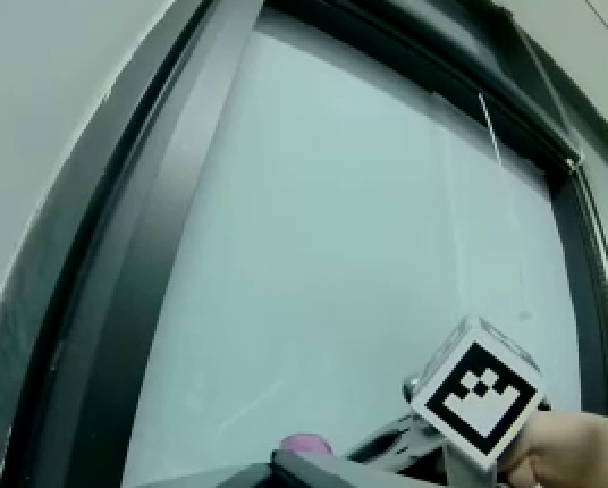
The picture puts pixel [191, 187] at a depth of 270 millimetres.
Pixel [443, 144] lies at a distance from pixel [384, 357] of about 434 millimetres.
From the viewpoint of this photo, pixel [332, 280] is 374 millimetres away.
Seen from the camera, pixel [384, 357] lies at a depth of 361 millimetres.
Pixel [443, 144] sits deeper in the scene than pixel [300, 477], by 533 millimetres.
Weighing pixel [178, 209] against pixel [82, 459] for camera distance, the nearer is pixel [82, 459].
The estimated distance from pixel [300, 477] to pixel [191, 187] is 236 millimetres.
